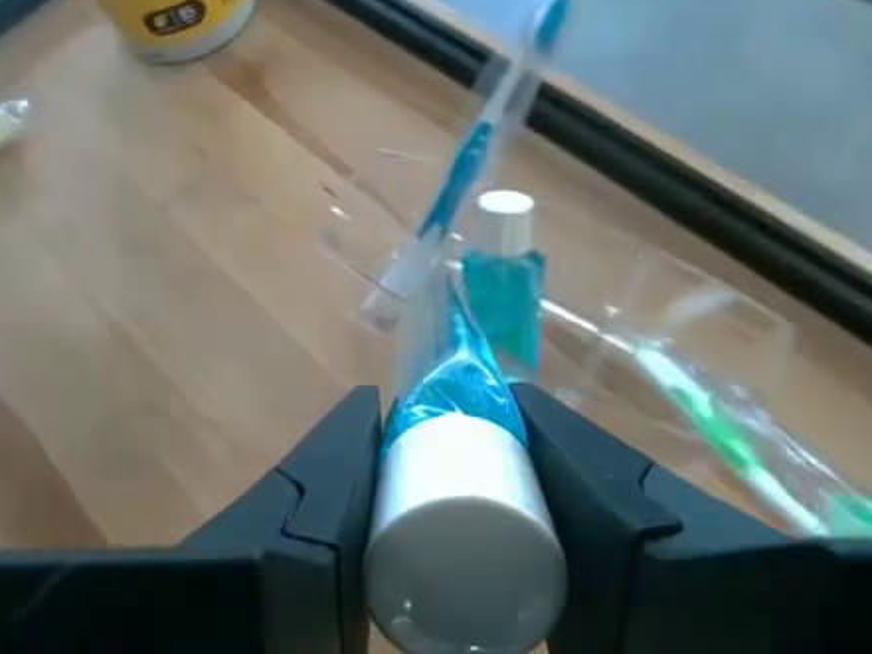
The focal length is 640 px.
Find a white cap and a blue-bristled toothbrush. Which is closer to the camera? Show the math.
White cap: pixel (505, 222), depth: about 20.6 cm
Blue-bristled toothbrush: pixel (404, 277), depth: about 35.0 cm
Compare the depths: 20.6 < 35.0
Closer to the camera: white cap
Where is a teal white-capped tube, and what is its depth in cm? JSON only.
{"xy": [465, 556], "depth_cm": 6.9}
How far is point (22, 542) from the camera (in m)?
0.319
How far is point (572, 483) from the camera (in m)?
0.074
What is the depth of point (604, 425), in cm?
29.9
